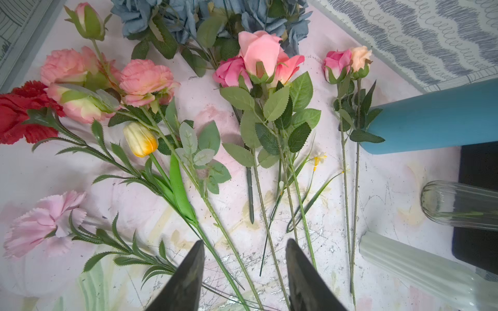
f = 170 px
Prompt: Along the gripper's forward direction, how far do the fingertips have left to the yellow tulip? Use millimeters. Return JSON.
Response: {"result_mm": 140}

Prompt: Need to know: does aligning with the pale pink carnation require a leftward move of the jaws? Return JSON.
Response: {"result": true}

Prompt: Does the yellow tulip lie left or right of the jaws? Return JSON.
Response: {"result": "left"}

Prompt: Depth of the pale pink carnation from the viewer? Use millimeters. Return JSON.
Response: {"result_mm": 177}

